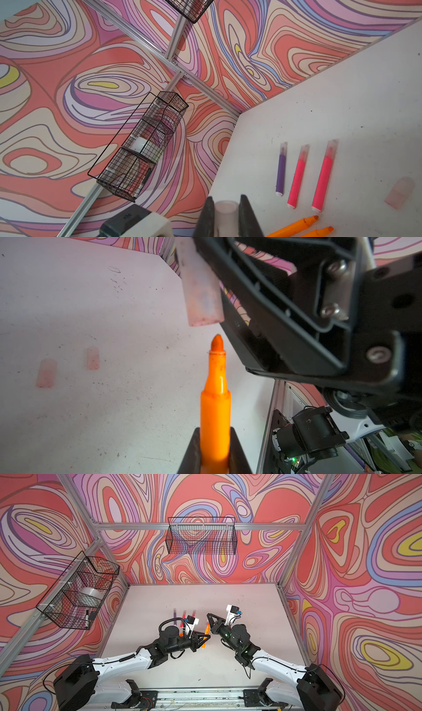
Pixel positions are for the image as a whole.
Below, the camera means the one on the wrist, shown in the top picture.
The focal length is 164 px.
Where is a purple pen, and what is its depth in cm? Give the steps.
Pixel: (281, 168)
Edges: (279, 195), (284, 142)
Apparent size = sqrt((284 - 279)**2 + (195 - 142)**2) = 53 px
Real size ~ 13.4 cm
Distance from the camera = focal length * real size / apparent size = 164 * 13.4 / 53 = 41.5 cm
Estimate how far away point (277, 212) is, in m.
0.366
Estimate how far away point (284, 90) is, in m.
0.666
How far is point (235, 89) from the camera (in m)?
0.810
